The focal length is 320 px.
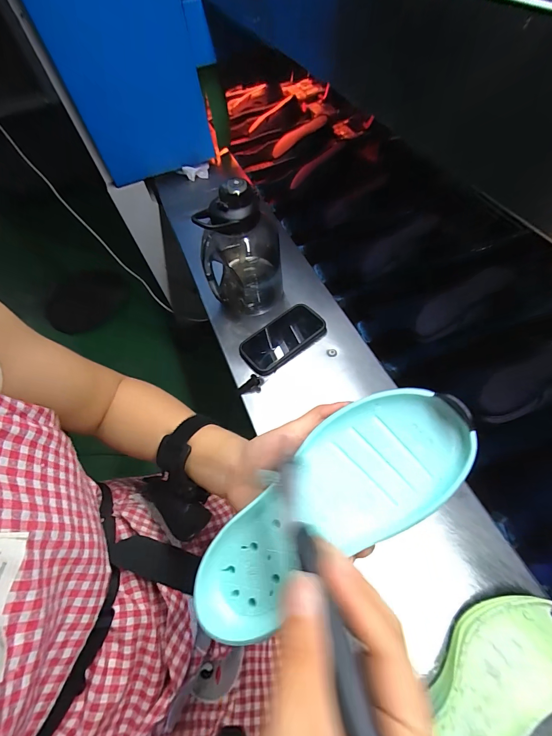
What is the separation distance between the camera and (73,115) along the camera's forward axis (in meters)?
0.77

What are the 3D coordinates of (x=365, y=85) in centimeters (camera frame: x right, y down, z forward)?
(16.3, -51.5, 58.6)

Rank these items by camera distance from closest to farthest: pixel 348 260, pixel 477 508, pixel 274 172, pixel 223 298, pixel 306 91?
pixel 477 508, pixel 223 298, pixel 348 260, pixel 274 172, pixel 306 91

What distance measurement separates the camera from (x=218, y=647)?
0.33 metres

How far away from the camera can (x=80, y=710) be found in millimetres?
246

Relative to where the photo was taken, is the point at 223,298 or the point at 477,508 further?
the point at 223,298

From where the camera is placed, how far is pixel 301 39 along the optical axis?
429 millimetres

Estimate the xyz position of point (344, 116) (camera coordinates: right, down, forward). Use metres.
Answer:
(0.229, -0.844, 1.079)

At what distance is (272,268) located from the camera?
2.038 feet

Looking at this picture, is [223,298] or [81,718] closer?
[81,718]

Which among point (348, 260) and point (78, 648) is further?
point (348, 260)

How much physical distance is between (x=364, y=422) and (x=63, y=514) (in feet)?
0.70

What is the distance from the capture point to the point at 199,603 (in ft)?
0.67

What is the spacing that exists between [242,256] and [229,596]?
1.622 feet

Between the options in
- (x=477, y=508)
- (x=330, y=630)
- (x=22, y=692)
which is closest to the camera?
(x=330, y=630)

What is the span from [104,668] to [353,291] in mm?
678

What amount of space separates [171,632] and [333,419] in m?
0.24

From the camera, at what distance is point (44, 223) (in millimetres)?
1530

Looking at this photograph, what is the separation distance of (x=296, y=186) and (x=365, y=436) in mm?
925

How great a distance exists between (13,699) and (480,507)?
474 millimetres

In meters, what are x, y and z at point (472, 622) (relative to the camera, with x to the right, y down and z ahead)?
(0.207, 0.268, 0.338)

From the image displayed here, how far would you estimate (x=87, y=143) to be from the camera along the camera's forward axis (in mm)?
816

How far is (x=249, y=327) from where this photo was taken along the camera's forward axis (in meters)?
0.60
